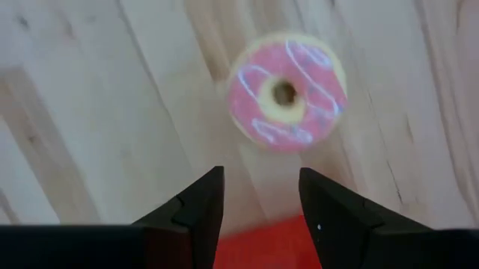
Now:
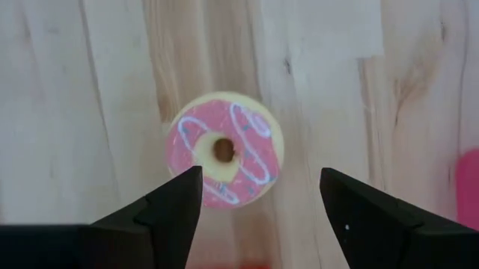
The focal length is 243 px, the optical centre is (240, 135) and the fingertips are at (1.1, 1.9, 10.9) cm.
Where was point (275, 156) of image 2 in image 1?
[339, 86]
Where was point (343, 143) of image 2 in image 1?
[403, 60]
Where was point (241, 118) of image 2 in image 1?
[299, 54]
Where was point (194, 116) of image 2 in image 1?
[252, 63]
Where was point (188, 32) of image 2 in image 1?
out of view
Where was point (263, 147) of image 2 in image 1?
[327, 79]
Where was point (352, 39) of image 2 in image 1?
out of view
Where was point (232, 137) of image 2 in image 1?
[292, 76]
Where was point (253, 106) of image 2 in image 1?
[308, 40]
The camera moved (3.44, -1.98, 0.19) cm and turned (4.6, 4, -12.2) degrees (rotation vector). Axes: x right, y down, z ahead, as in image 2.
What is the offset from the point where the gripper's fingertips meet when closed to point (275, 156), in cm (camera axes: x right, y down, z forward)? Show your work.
Match in image 1: (339, 86)
Lens distortion: small
Without the rotation = (339, 86) rotated by (-4.6, -4, 12.2) degrees = (325, 126)
Disparity in x = 325 − 275 = 50 px
Pixels from centre = 325 − 240 = 85 px
Depth = (focal length × move right − pixels from centre × move ahead) ÷ disparity = (243 × 3.44 − 85 × 0.19) ÷ 50 = (835.92 − 16.15) ÷ 50 = 819.77 ÷ 50 = 16.4 cm
Right of the camera = (x − centre x) × depth ÷ focal length = (275 − 240) × 16.4 ÷ 243 = 2.4 cm
Down from the camera = (y − centre y) × depth ÷ focal length = (156 − 135) × 16.4 ÷ 243 = 1.4 cm
From the fingertips = (right, down, depth) − fingertips = (2.4, 1.4, 16.4) − (1.1, 1.9, 10.9) = (1.3, -0.5, 5.5) cm
Between the fingers? no
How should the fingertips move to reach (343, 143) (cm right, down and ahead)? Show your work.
Match in image 1: (403, 60)
Lens distortion: small
Without the rotation = (403, 60) rotated by (-4.6, -4, 12.2) degrees = (387, 116)
Disparity in x = 387 − 343 = 44 px
Pixels from centre = 387 − 240 = 147 px
Depth = (focal length × move right − pixels from centre × move ahead) ÷ disparity = (243 × 3.44 − 147 × 0.19) ÷ 44 = (835.92 − 27.93) ÷ 44 = 807.99 ÷ 44 = 18.4 cm
Right of the camera = (x − centre x) × depth ÷ focal length = (343 − 240) × 18.4 ÷ 243 = 7.8 cm
Down from the camera = (y − centre y) × depth ÷ focal length = (143 − 135) × 18.4 ÷ 243 = 0.6 cm
From the fingertips = (right, down, depth) − fingertips = (7.8, 0.6, 18.4) − (1.1, 1.9, 10.9) = (6.7, -1.3, 7.5) cm
Between the fingers? no
